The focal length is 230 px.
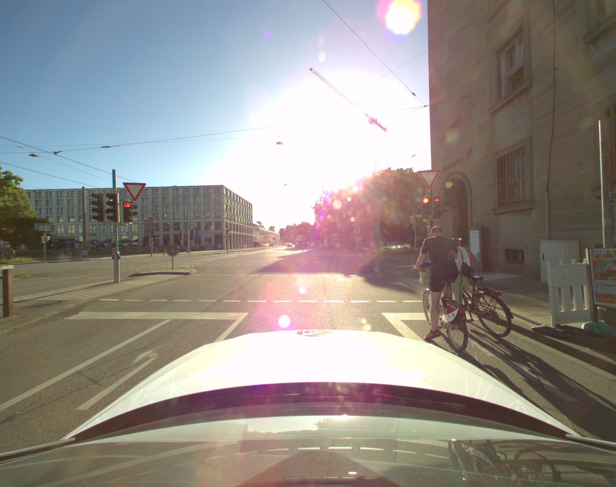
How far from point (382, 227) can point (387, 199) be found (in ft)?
16.5

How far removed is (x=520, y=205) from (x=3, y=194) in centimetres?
6716

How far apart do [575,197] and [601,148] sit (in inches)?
165

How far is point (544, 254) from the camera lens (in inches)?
282

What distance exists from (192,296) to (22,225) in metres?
52.2

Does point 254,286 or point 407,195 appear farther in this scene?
point 407,195

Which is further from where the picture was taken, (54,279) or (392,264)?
(392,264)

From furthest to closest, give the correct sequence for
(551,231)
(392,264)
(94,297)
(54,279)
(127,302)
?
(392,264) → (54,279) → (551,231) → (94,297) → (127,302)

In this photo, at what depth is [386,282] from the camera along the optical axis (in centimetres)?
913

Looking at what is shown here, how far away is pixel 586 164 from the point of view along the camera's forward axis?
20.5 feet

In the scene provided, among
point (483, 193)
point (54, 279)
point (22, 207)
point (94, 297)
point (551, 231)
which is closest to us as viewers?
point (94, 297)

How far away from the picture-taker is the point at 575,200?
6547 millimetres

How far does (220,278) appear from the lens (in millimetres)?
10275

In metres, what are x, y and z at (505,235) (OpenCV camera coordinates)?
(7.55, -0.27, 8.99)

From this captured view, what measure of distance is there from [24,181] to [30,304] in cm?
6045

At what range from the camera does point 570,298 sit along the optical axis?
3.68 metres

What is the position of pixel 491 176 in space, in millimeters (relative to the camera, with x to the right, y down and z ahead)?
(7484, -2710, 9649)

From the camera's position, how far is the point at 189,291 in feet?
24.9

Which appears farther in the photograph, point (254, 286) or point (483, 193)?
point (483, 193)

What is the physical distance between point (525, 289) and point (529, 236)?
8.58 feet

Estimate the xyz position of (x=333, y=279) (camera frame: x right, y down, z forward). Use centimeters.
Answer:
(92, 160, 1014)

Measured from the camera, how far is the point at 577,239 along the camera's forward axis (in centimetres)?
652

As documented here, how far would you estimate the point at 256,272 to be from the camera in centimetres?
1236
